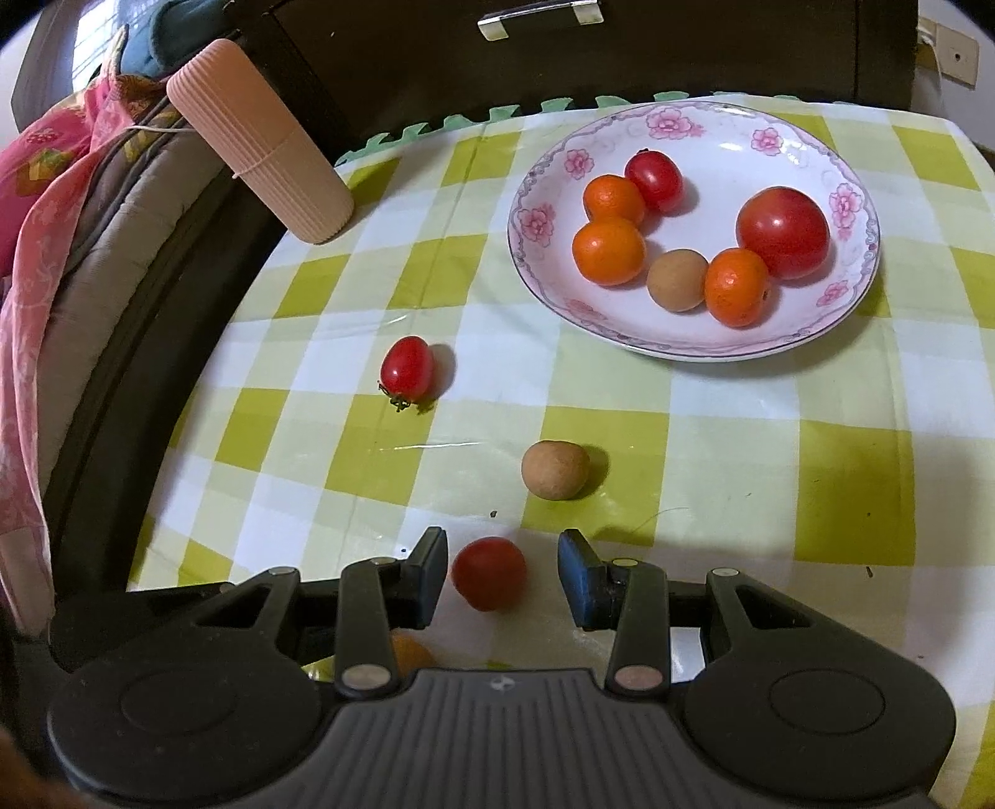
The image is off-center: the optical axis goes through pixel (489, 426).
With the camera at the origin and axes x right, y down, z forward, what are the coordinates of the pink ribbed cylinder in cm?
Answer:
(-16.2, -19.5, 23.9)
